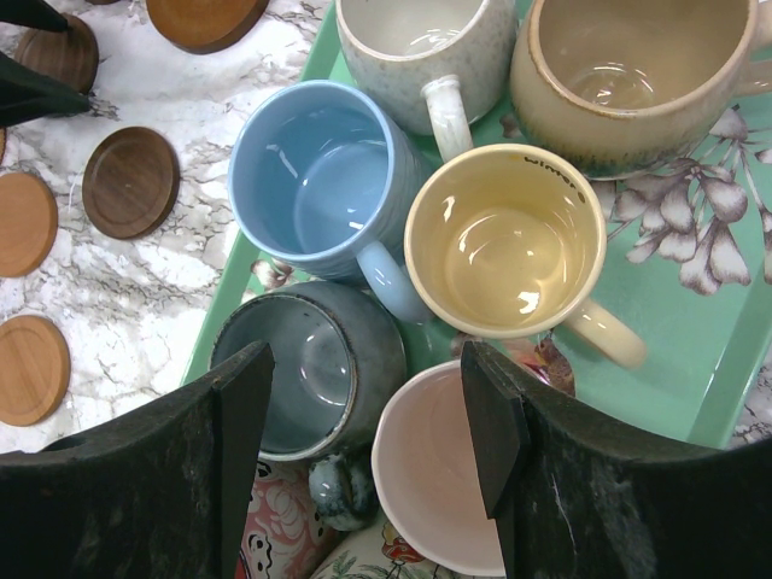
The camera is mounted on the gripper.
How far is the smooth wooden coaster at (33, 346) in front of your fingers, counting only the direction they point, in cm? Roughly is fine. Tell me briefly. That'd be 13 cm.
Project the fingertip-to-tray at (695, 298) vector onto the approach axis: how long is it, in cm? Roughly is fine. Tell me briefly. 8 cm ahead.
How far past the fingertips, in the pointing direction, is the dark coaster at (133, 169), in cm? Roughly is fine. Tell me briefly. I'd say 23 cm.
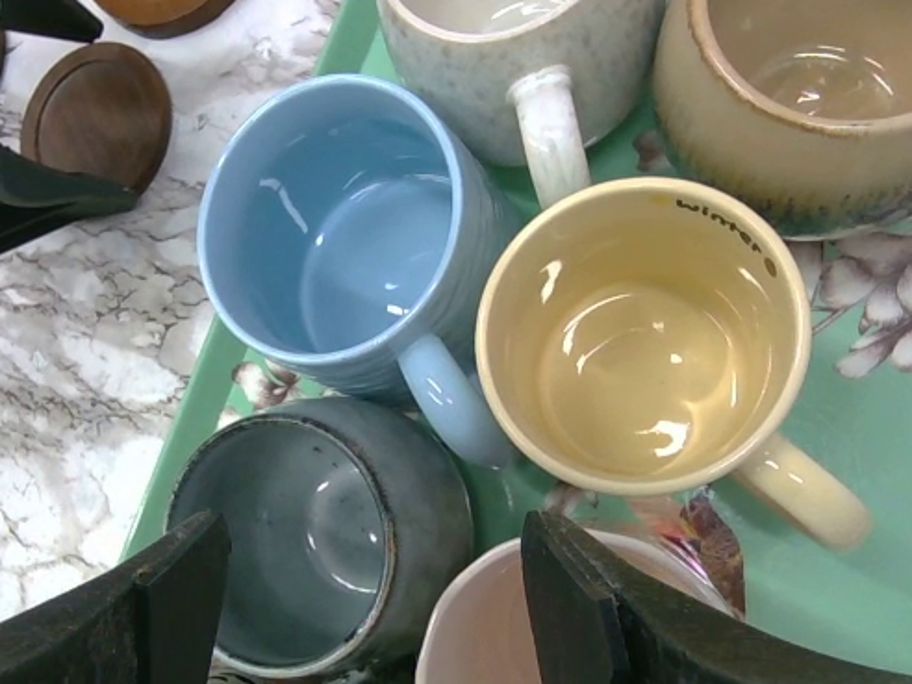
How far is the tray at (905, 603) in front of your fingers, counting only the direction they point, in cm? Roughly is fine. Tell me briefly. That'd be 3 cm.
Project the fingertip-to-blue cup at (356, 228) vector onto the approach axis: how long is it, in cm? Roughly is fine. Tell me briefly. 18 cm ahead.
